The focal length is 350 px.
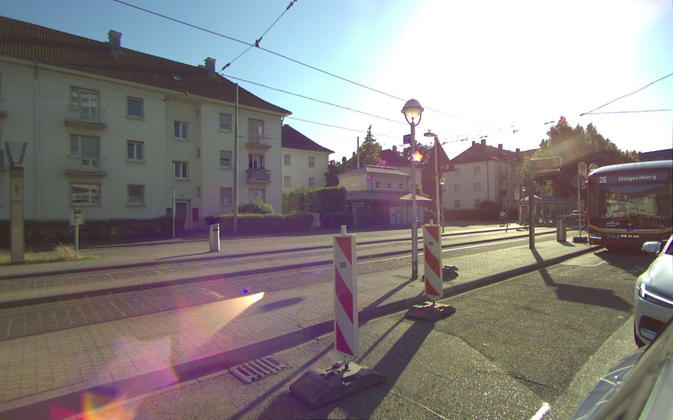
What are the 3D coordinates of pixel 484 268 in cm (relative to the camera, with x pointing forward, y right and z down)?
(825, 362, 142)

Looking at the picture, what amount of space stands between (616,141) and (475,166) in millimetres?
25990

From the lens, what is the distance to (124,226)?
19.5 m

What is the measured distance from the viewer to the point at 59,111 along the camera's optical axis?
21.0 metres

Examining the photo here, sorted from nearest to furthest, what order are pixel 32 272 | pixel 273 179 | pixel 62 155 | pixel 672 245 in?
pixel 672 245, pixel 32 272, pixel 62 155, pixel 273 179

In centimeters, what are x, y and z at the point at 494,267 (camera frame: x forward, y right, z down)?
(822, 383, 141)

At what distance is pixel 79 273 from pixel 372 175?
28.9m

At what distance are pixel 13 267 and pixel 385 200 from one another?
28.5 meters

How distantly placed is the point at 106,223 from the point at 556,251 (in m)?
21.0

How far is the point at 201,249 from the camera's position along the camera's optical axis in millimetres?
14269

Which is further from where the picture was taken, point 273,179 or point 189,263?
point 273,179

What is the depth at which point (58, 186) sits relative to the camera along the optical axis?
20.9 metres

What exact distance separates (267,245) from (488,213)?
44820 mm

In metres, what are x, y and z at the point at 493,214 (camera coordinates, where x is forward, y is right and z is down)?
(52.46, 24.39, 1.27)

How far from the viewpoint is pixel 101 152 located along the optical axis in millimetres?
22339

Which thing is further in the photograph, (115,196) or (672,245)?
(115,196)

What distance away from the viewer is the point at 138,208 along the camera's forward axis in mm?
23693

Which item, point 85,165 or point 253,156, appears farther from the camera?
point 253,156

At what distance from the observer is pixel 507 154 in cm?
6649

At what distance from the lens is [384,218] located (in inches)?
1386

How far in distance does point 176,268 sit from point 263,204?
16984mm

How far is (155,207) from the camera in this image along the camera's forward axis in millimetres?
24369

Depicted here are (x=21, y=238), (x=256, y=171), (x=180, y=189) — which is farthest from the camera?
(x=256, y=171)
